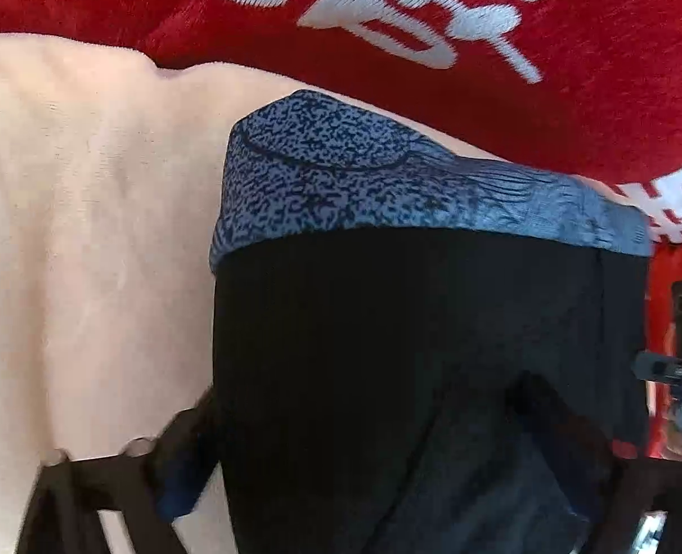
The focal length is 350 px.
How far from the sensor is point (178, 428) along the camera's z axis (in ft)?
0.28

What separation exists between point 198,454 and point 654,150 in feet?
0.92

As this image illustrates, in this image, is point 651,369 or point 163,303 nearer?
point 163,303

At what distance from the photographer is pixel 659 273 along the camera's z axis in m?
0.40

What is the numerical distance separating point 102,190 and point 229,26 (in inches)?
2.87

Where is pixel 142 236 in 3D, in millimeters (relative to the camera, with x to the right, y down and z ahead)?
(-66, -13, 101)

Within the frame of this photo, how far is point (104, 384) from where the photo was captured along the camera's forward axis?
9.0 centimetres

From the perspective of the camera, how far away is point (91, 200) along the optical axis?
0.306 ft

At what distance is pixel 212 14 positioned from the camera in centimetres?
9.3

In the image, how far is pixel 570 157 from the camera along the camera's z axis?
16.9cm

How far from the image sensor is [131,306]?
98 millimetres

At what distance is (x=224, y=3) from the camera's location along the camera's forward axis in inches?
3.49

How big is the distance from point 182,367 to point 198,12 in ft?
0.41

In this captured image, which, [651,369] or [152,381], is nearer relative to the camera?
[152,381]

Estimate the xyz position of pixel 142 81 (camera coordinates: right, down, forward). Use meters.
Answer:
(-0.076, -0.072, 0.099)

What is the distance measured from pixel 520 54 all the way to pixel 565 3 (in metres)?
0.03

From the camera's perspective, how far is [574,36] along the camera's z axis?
0.09 metres

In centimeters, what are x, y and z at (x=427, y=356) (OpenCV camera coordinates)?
(2.5, 2.4, 9.9)

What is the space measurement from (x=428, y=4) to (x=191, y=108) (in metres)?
0.09

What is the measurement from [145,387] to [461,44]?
0.16 metres

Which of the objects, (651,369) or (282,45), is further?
(651,369)
